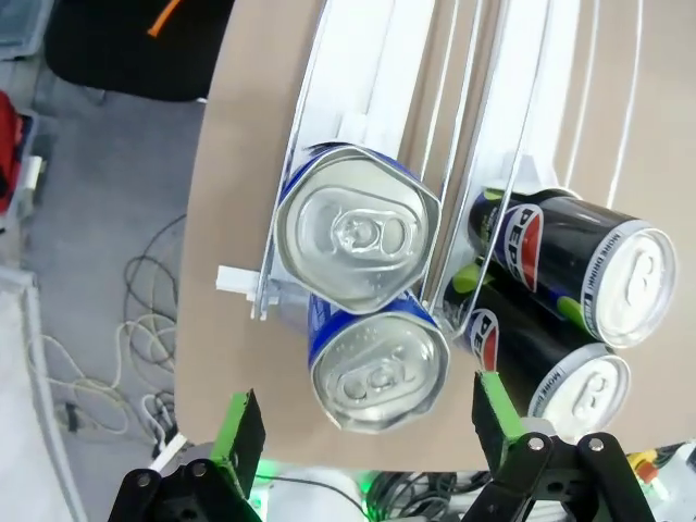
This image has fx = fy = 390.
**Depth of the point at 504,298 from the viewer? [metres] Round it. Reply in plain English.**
The camera is separated from the point at 504,298 by 0.21 metres.

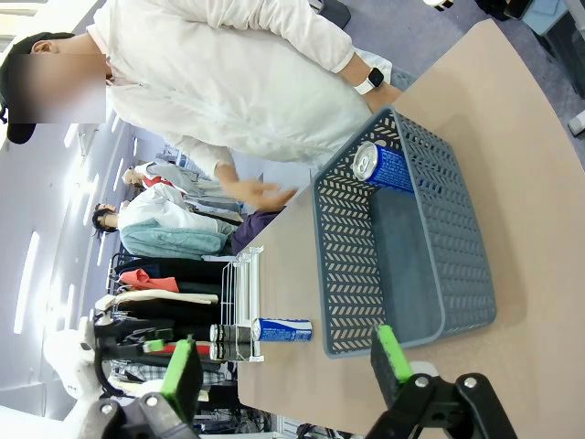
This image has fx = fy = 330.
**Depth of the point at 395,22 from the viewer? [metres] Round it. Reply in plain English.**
The camera is separated from the point at 395,22 by 1.82 metres.

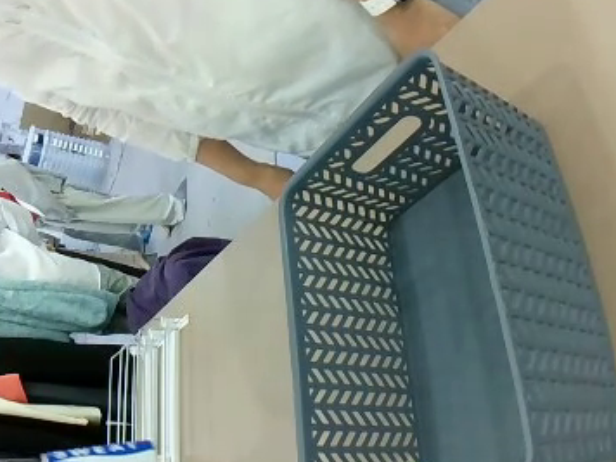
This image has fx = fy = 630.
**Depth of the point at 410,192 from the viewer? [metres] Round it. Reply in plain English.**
The camera is separated from the point at 410,192 by 0.59 metres.

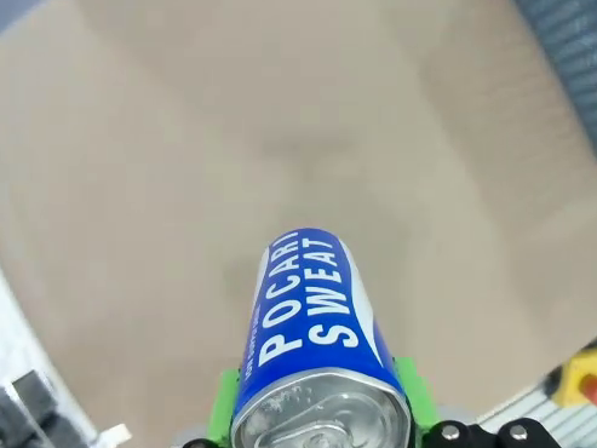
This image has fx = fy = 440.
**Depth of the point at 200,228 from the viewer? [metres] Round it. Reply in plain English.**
The camera is separated from the point at 200,228 by 0.37 metres.

